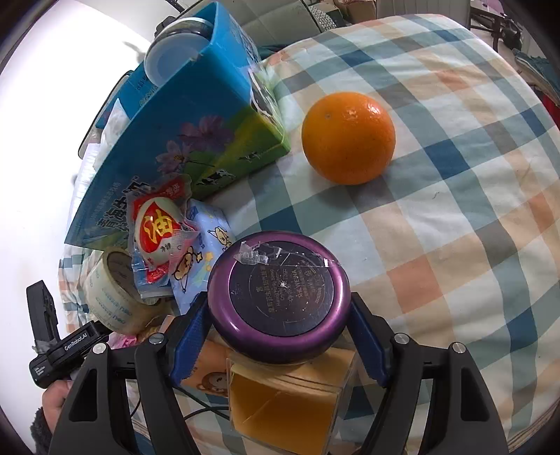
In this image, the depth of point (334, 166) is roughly 12 centimeters.
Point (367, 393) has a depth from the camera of 11 centimeters.
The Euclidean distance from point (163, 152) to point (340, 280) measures 14 centimeters.
